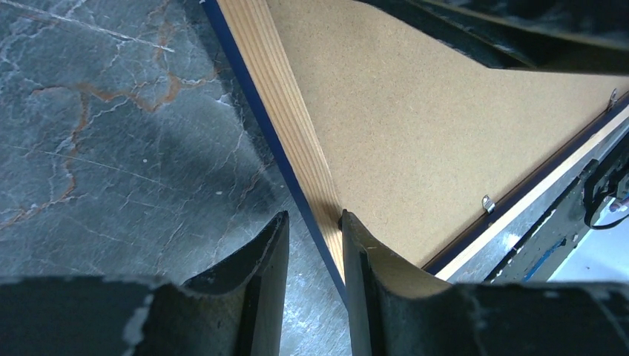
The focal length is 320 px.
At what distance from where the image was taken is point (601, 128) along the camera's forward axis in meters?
0.276

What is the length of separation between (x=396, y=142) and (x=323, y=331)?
0.129 meters

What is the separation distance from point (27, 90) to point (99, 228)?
0.050 meters

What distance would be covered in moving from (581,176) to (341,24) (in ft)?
1.165

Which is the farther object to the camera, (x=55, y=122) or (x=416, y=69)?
(x=416, y=69)

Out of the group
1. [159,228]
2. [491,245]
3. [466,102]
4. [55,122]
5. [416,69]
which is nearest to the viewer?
[55,122]

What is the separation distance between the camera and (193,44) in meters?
0.112

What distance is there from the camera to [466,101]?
0.609 feet

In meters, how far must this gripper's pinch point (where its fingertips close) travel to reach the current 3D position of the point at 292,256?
0.034

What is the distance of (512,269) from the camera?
33.5cm

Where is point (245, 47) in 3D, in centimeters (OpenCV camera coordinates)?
(-2.4, -4.3, 10.3)

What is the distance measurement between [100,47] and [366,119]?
106 mm

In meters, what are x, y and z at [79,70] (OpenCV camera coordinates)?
(-0.074, -0.034, 0.099)

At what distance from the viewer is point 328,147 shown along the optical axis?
0.481 ft

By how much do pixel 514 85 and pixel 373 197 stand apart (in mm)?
122

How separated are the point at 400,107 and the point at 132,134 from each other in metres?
0.118

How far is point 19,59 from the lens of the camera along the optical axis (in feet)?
0.299

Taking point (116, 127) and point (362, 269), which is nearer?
point (362, 269)

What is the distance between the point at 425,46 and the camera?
155 mm

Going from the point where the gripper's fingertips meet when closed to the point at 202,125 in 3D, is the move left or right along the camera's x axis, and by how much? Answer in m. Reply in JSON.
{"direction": "left", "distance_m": 0.043}

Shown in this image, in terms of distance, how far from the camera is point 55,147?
10.2 centimetres

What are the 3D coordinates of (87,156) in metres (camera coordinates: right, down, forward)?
(-0.078, -0.008, 0.108)

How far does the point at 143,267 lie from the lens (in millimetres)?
131

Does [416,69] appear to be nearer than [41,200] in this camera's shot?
No

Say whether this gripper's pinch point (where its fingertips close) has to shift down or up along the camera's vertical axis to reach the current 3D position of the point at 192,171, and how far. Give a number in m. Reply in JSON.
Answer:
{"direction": "up", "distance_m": 0.021}

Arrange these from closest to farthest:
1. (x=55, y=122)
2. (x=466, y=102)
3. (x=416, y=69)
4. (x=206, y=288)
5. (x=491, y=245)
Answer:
(x=206, y=288) < (x=55, y=122) < (x=416, y=69) < (x=466, y=102) < (x=491, y=245)

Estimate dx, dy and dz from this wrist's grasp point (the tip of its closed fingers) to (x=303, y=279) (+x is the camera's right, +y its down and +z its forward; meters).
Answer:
(-0.007, 0.038, 0.032)
